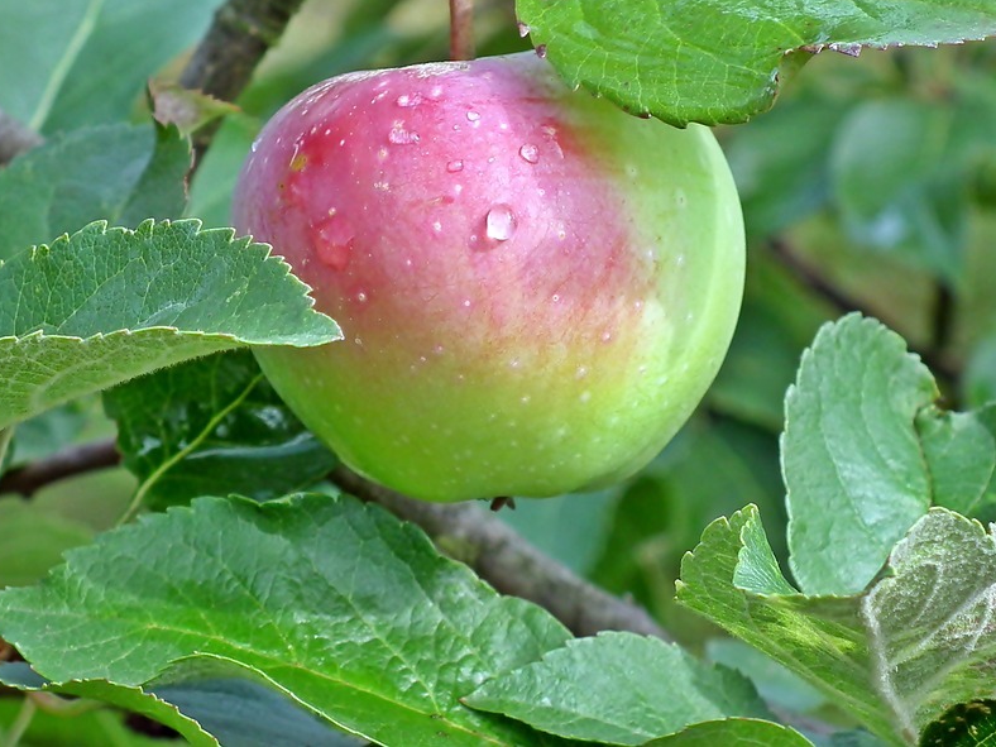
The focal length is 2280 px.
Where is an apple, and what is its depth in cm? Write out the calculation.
Location: (497, 276)
Edge pixels: (239, 180), (719, 359)
Apparent size = √((719 − 239)² + (359 − 180)²) = 512 px
Real size ≈ 6.8 cm
Depth = focal length × real size ÷ apparent size = 2280 × 6.8 ÷ 512 = 30.3 cm
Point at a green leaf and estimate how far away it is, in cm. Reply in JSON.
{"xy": [34, 343], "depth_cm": 26.9}
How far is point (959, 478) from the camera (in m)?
0.33
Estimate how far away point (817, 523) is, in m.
0.32
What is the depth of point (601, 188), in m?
0.30
